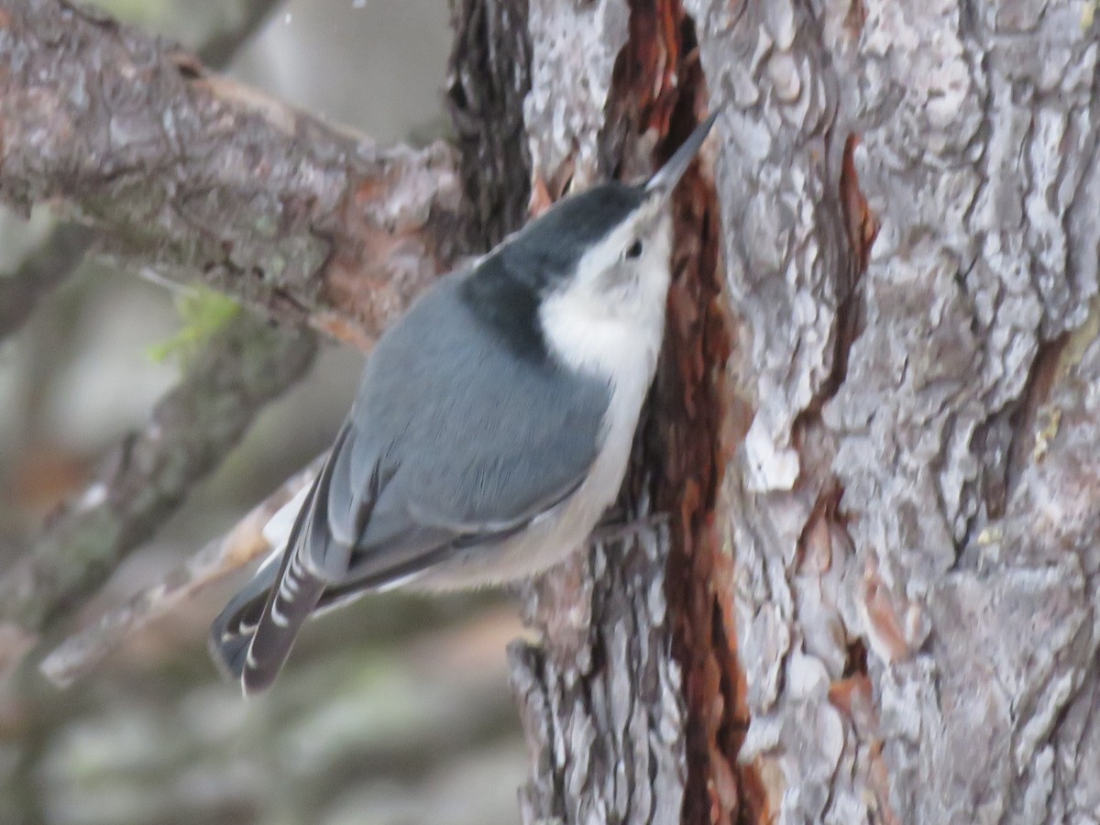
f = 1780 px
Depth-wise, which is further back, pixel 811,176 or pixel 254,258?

pixel 254,258

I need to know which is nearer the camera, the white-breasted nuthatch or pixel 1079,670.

pixel 1079,670

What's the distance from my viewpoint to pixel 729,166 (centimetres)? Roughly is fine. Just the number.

30

